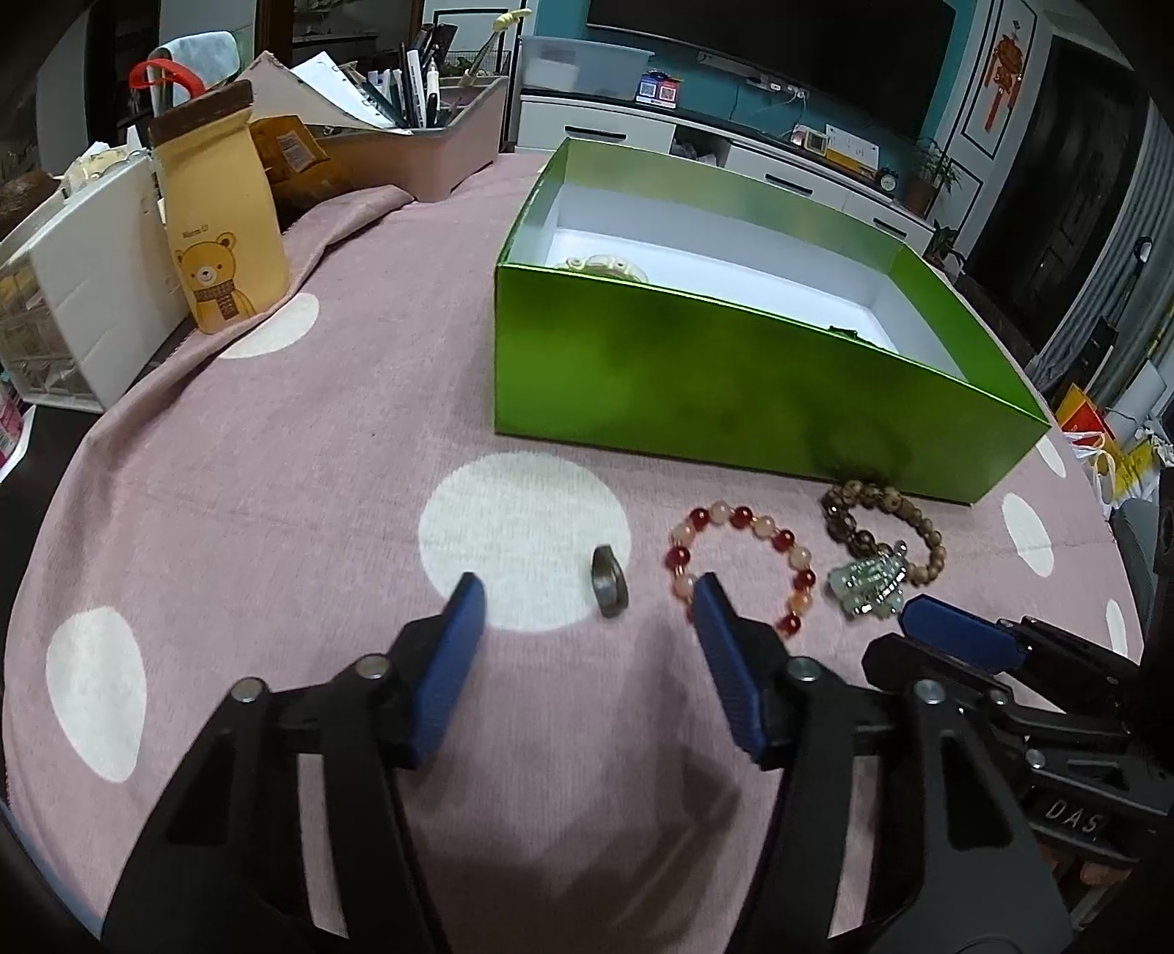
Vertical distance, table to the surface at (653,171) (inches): 2.3
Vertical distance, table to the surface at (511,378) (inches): 1.2
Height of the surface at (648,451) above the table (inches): 0.0
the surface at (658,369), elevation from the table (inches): 1.7
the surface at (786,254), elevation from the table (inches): 0.9
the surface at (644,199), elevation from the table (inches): 1.4
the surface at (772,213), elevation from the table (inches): 2.1
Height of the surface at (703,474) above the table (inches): 0.0
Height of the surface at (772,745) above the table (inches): 2.5
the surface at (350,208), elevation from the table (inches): 0.8
